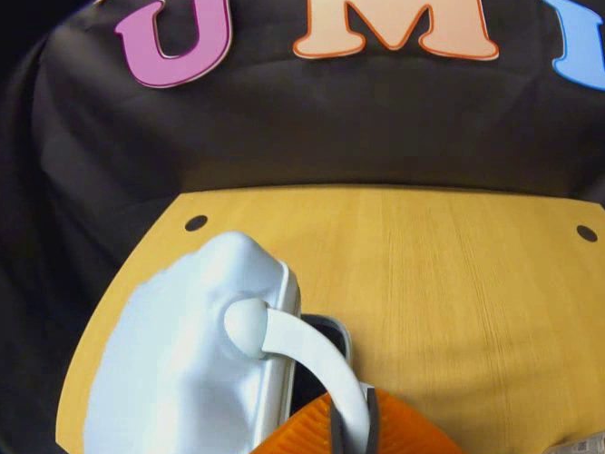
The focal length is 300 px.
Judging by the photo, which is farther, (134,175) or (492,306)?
(134,175)

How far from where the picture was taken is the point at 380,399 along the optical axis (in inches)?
4.19

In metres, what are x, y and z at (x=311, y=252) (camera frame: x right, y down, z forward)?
(0.015, 0.049, 0.482)

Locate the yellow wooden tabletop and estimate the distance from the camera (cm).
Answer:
(469, 301), 34.8 cm

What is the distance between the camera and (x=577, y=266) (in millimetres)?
344

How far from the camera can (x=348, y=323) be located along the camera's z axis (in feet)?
1.184

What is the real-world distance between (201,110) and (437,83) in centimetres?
43.6

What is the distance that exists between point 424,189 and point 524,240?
245 mm

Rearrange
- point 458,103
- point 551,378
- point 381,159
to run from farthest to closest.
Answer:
1. point 381,159
2. point 458,103
3. point 551,378

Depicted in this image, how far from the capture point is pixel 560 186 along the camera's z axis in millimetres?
462

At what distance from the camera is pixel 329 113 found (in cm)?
49.6

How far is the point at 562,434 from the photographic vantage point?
147 mm

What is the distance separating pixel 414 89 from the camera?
427 mm

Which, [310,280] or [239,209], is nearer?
[310,280]

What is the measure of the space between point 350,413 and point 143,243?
2.098 ft

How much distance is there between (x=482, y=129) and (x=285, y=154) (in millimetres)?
391

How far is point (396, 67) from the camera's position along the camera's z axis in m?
0.405

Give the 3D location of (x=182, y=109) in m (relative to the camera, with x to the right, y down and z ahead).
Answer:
(-0.254, -0.278, 0.517)
